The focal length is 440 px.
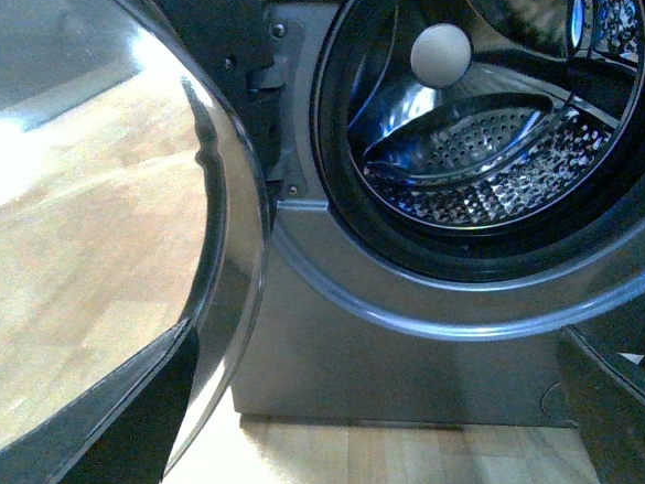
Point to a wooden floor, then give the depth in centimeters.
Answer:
(420, 469), 61.4 centimeters

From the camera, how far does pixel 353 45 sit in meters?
0.383

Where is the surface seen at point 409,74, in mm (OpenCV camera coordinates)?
(160, -308, 811)

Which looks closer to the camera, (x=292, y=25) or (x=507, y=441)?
(x=292, y=25)

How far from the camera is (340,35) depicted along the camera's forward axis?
37.7cm

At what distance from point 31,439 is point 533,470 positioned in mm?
713

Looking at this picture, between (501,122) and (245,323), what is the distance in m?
0.715

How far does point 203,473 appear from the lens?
23.75 inches

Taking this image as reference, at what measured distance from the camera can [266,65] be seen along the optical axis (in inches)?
14.17

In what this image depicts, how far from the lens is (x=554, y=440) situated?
2.144 feet

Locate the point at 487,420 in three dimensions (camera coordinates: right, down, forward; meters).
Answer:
(0.252, 0.272, 0.652)

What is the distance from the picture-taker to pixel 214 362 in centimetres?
29.9

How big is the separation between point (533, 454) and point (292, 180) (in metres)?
0.543

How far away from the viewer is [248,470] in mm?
609

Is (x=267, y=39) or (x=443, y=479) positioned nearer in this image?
(x=267, y=39)

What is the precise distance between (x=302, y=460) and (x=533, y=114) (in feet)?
2.360

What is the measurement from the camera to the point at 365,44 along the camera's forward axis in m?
0.384

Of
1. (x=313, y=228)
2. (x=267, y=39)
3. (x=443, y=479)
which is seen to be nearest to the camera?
(x=267, y=39)
